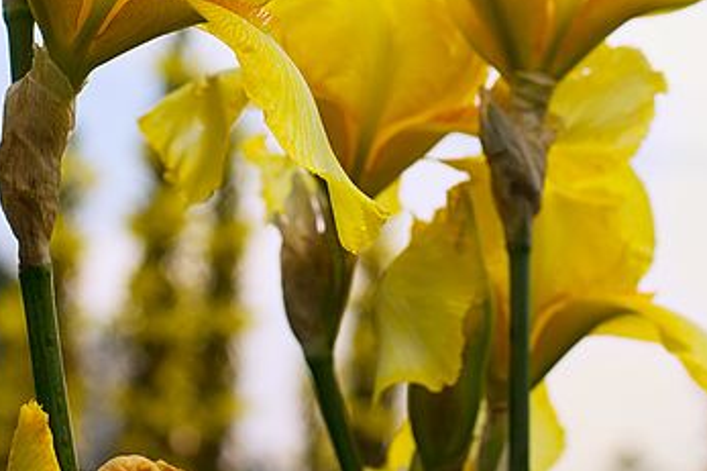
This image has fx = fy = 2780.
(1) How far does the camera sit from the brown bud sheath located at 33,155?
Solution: Approximately 0.630 metres.
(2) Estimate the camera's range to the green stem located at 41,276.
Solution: Approximately 0.617 metres.
